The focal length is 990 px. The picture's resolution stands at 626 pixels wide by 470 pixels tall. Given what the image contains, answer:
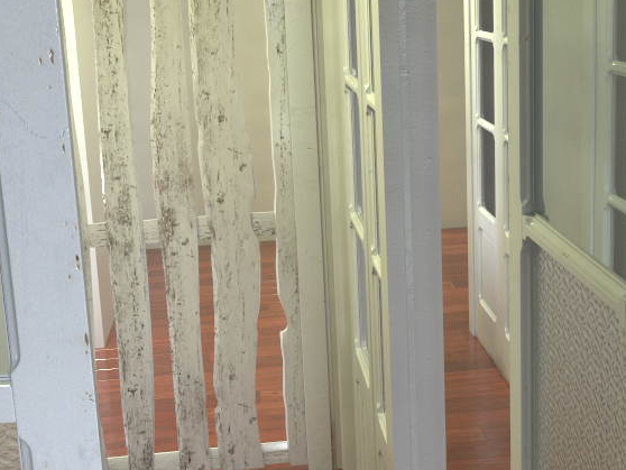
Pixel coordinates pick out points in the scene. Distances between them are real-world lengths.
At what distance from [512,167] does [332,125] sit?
1.90m

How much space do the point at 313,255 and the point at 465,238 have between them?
3637mm

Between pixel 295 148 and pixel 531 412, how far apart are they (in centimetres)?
236

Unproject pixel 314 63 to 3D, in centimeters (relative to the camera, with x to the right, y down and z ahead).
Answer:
(1, -63, 361)

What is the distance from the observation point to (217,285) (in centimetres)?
384

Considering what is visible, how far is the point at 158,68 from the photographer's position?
3610mm

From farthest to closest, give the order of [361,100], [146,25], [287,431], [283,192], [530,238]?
1. [146,25]
2. [287,431]
3. [283,192]
4. [361,100]
5. [530,238]

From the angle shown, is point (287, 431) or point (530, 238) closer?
point (530, 238)

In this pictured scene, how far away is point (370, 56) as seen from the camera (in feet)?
8.34

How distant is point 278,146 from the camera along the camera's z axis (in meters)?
3.72

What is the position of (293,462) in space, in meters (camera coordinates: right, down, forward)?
(-0.08, 0.91, 4.05)

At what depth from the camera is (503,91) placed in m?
4.43

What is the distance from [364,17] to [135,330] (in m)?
1.80

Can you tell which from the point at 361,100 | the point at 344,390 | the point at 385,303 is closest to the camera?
the point at 385,303

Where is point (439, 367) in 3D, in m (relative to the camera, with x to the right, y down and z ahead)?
(0.28, 0.29, 2.18)

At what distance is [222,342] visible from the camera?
3.90 meters

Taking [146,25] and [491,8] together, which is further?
[146,25]

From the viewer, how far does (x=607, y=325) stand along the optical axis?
3.58ft

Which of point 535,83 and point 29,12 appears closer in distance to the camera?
point 29,12

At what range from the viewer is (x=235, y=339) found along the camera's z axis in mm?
3898

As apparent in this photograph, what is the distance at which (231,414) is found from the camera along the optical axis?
3.97m

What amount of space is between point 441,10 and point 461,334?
2789mm

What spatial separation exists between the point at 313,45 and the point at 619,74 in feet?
8.77
